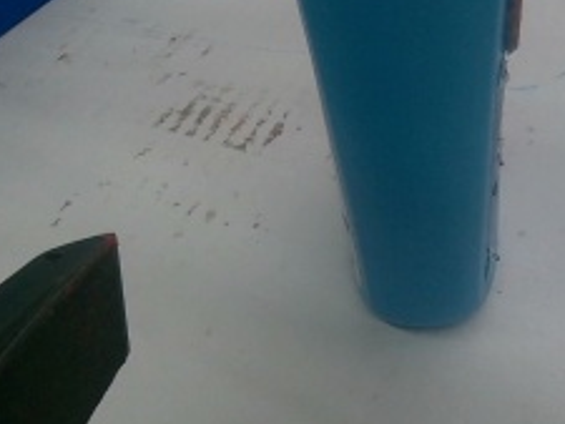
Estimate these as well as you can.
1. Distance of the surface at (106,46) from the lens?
Around 45.5 cm.
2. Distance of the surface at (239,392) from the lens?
Around 23.0 cm.
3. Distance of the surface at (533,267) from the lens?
Around 22.8 cm.
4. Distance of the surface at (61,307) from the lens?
Around 7.5 cm.
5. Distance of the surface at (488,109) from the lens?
Around 15.9 cm.
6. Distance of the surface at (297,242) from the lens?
Around 27.7 cm.
